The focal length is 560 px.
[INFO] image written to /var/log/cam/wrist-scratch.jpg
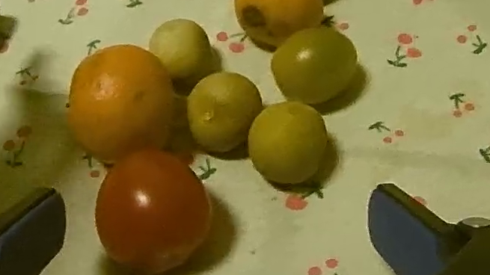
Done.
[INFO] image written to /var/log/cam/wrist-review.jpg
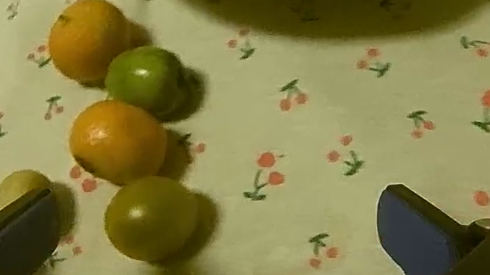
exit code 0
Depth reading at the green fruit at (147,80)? 20.8 centimetres
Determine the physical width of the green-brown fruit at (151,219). 3.0 centimetres
